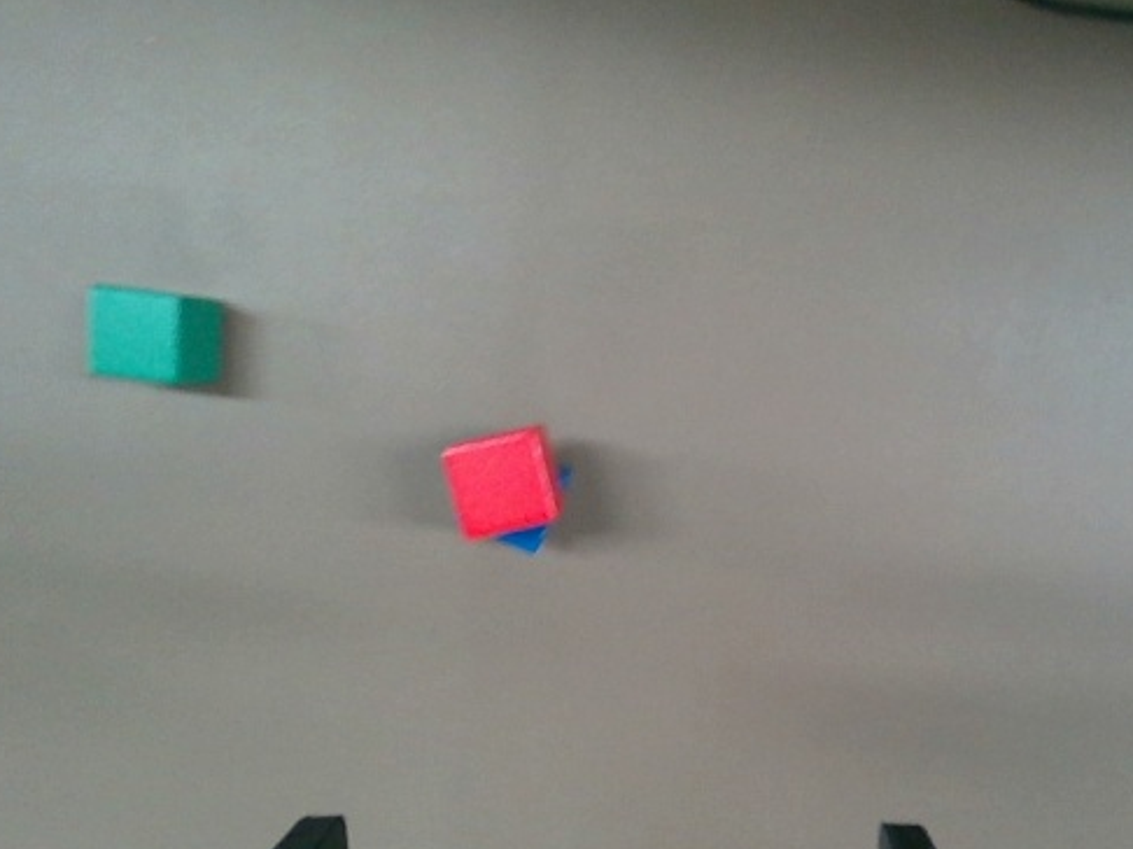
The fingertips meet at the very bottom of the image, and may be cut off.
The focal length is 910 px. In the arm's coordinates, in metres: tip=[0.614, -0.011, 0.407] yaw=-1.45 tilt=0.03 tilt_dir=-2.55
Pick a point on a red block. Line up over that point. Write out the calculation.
Red block: at (500, 486)
Where the gripper would land: (650, 520)
Offset right in the image ≈ -0.079 m
Offset up in the image ≈ 0.032 m
Image right, in the arm's axes = (cos(yaw), sin(yaw)) = (cos(-1.45), sin(-1.45)) = (0.121, -0.993)
Image up, in the arm's axes = (-sin(yaw), cos(yaw)) = (0.993, 0.121)
Move = offset right * image right + offset up * image up = -0.079 * (0.121, -0.993) + 0.032 * (0.993, 0.121) = (0.022, 0.082) m
New position = tip + move = (0.614, -0.011) + (0.022, 0.082) = (0.636, 0.071) m
Distance to move = sqrt(0.022^2 + 0.082^2) = 0.085 m
Lined up before moving (within 0.02 m)? 0.085 >= 0.02, so no
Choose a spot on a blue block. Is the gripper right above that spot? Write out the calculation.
Blue block: at (528, 537)
Where the gripper would land: (650, 520)
Offset right in the image ≈ -0.070 m
Offset up in the image ≈ -0.002 m
Image right, in the arm's axes = (cos(yaw), sin(yaw)) = (cos(-1.45), sin(-1.45)) = (0.121, -0.993)
Image up, in the arm's axes = (-sin(yaw), cos(yaw)) = (0.993, 0.121)
Move = offset right * image right + offset up * image up = -0.070 * (0.121, -0.993) + (-0.002) * (0.993, 0.121) = (-0.010, 0.069) m
New position = tip + move = (0.614, -0.011) + (-0.010, 0.069) = (0.604, 0.058) m
Distance to move = sqrt((-0.010)^2 + 0.069^2) = 0.070 m
Lined up (within 0.02 m)? 0.070 >= 0.02, so no
